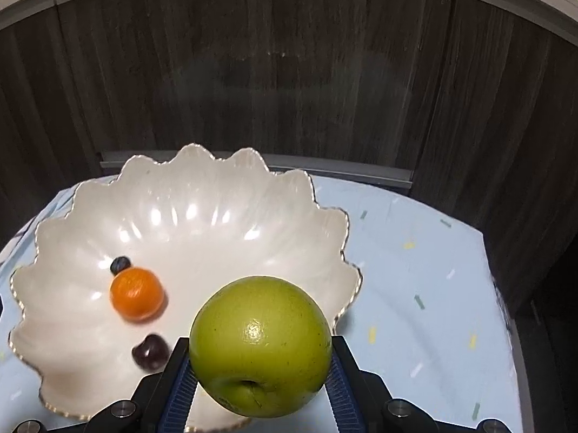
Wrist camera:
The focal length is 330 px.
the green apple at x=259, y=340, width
roughly 44 mm
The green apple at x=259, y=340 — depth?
roughly 89 mm
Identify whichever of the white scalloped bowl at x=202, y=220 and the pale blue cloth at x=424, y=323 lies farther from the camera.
the white scalloped bowl
